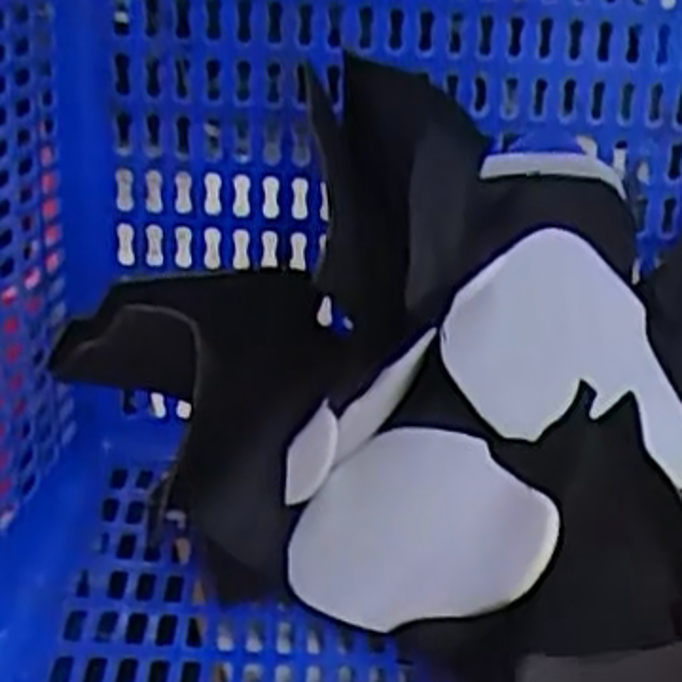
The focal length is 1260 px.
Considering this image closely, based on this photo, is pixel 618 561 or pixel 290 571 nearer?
pixel 618 561

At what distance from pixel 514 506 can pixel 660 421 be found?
0.110 meters

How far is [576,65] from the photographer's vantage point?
64.0cm

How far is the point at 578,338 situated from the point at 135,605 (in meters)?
0.242

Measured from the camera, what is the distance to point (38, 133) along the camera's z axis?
62.3 cm

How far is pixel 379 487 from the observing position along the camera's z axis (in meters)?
0.598

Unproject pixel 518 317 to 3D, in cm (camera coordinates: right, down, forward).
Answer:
(8.3, -1.1, 58.9)

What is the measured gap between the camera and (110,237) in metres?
0.671

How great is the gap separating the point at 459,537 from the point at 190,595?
137 millimetres

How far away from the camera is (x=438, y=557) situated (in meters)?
0.548

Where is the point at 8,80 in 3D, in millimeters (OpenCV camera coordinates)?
(-145, -113, 569)

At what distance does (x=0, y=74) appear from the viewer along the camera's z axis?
1.844 ft

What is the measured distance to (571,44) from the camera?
640 mm

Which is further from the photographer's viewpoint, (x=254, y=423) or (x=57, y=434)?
(x=57, y=434)

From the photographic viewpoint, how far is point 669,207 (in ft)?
2.175

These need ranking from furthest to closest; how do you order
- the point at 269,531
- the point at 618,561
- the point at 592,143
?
the point at 592,143, the point at 269,531, the point at 618,561

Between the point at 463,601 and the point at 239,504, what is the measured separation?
111 mm

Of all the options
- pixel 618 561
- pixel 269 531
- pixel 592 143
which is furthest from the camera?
pixel 592 143

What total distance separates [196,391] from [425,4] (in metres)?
0.231

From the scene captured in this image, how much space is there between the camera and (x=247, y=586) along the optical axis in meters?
0.588

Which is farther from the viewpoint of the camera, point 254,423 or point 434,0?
point 434,0

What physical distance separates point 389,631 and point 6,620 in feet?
0.551

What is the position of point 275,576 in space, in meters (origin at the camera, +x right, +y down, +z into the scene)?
(-0.030, 0.110, 0.586)
